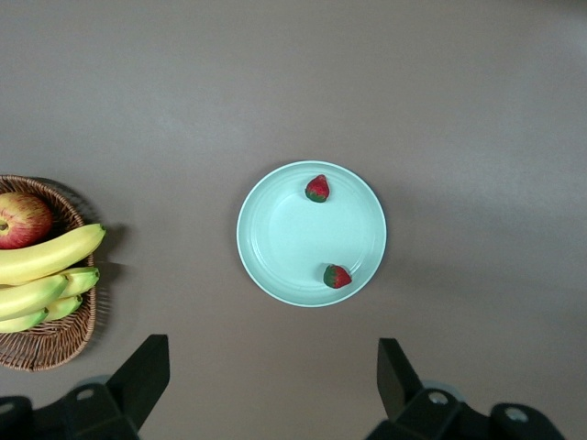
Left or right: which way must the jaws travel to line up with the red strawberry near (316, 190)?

right

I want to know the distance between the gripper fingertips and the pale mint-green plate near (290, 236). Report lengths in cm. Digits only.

33.4

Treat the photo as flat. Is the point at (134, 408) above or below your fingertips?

below

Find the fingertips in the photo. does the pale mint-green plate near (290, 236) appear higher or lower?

higher

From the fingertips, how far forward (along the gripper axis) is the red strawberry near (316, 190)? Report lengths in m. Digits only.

0.300

